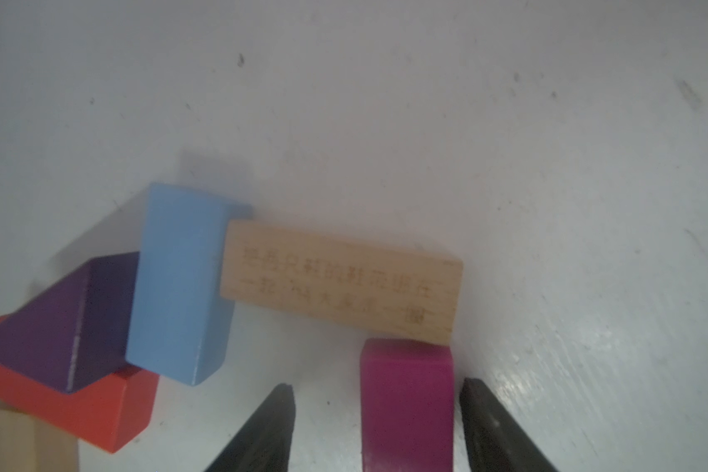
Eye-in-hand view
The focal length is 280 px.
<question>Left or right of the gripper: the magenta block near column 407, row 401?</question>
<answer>Right, I think.</answer>
